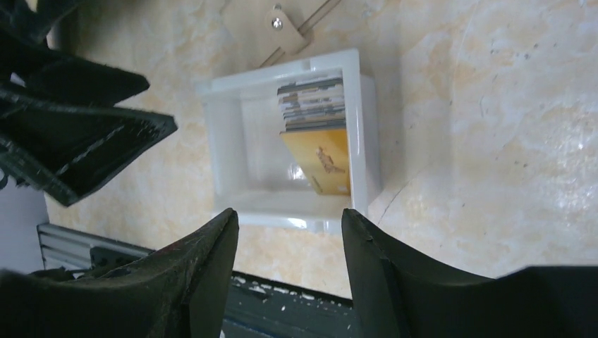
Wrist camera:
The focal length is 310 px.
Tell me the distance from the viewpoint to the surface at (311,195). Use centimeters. 31 cm
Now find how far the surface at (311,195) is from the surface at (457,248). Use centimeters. 14 cm
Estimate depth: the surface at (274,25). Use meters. 0.30 m
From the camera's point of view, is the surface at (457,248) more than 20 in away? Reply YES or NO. NO
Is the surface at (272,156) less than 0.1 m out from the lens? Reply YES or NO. NO
